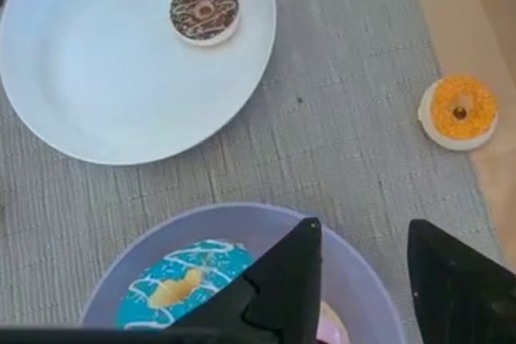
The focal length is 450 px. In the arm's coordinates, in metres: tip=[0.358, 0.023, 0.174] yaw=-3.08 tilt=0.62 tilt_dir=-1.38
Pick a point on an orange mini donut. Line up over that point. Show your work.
Orange mini donut: pixel (458, 103)
Where the gripper would land: (368, 277)
Offset right in the picture: about 0.062 m
Offset up in the picture: about 0.112 m
Picture right, in the arm's axes = (cos(yaw), sin(yaw)) = (cos(-3.08), sin(-3.08)) = (-0.998, -0.062)
Picture up, in the arm's axes = (-sin(yaw), cos(yaw)) = (0.062, -0.998)
Move = offset right * picture right + offset up * picture up = 0.062 * (-0.998, -0.062) + 0.112 * (0.062, -0.998) = (-0.055, -0.116) m
Target = tip + move = (0.358, 0.023) + (-0.055, -0.116) = (0.303, -0.093) m
Distance to move = sqrt((-0.055)^2 + (-0.116)^2) = 0.128 m
Lined up to begin with (within 0.02 m)? 0.128 >= 0.02, so no
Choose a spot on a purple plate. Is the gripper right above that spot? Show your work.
Purple plate: pixel (253, 224)
Where the gripper would land: (368, 277)
Offset right in the picture: about -0.072 m
Offset up in the picture: about 0.033 m
Picture right, in the arm's axes = (cos(yaw), sin(yaw)) = (cos(-3.08), sin(-3.08)) = (-0.998, -0.062)
Picture up, in the arm's axes = (-sin(yaw), cos(yaw)) = (0.062, -0.998)
Move = offset right * picture right + offset up * picture up = -0.072 * (-0.998, -0.062) + 0.033 * (0.062, -0.998) = (0.074, -0.028) m
Target = tip + move = (0.358, 0.023) + (0.074, -0.028) = (0.432, -0.005) m
Distance to move = sqrt(0.074^2 + (-0.028)^2) = 0.079 m
Lined up (within 0.02 m)? 0.079 >= 0.02, so no
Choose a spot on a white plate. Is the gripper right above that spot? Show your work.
White plate: pixel (123, 94)
Where the gripper would land: (368, 277)
Offset right in the picture: about -0.175 m
Offset up in the picture: about 0.130 m
Picture right, in the arm's axes = (cos(yaw), sin(yaw)) = (cos(-3.08), sin(-3.08)) = (-0.998, -0.062)
Picture up, in the arm's axes = (-sin(yaw), cos(yaw)) = (0.062, -0.998)
Move = offset right * picture right + offset up * picture up = -0.175 * (-0.998, -0.062) + 0.130 * (0.062, -0.998) = (0.183, -0.119) m
Target = tip + move = (0.358, 0.023) + (0.183, -0.119) = (0.541, -0.096) m
Distance to move = sqrt(0.183^2 + (-0.119)^2) = 0.218 m
Lined up (within 0.02 m)? 0.218 >= 0.02, so no
